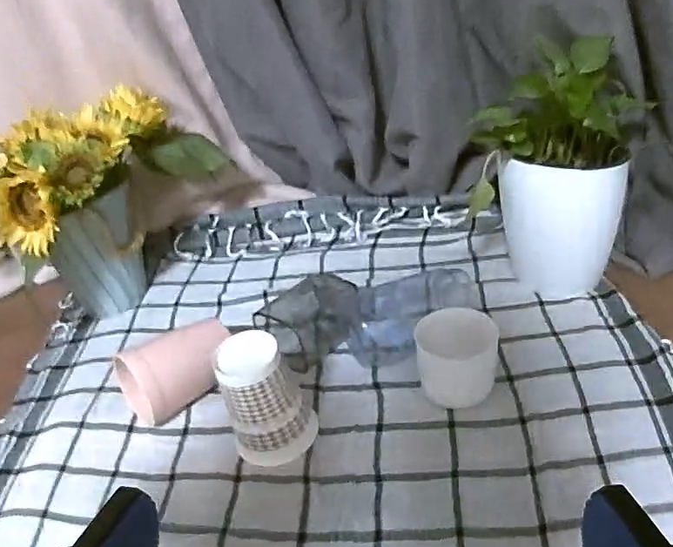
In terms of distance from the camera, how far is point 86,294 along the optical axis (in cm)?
62.7

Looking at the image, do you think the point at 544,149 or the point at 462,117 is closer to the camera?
the point at 544,149

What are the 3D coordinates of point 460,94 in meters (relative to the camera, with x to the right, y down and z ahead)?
(0.141, -0.213, 0.597)

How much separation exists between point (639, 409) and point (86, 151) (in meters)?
0.579

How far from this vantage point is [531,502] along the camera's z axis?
1.099 ft

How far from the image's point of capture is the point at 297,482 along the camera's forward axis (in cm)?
38.7

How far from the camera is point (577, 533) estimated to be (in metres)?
0.305

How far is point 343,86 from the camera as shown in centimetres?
62.6

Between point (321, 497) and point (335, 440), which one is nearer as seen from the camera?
point (321, 497)

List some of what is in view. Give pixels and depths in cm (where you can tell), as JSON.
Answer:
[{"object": "potted plant", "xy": [562, 229], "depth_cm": 49.1}, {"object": "grey glass", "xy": [307, 312]}, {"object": "white cup", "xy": [455, 357], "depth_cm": 39.5}, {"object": "clear blue cup", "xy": [406, 316]}]

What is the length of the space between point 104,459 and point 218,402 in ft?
0.397

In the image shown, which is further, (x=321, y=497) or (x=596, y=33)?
(x=596, y=33)

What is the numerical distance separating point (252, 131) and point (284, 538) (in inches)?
21.51

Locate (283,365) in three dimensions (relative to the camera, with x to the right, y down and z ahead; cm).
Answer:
(-3.9, 6.7, 39.2)

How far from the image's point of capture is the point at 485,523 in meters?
0.329

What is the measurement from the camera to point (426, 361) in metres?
0.414

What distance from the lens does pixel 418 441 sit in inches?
15.92

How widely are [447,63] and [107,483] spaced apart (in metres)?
0.549
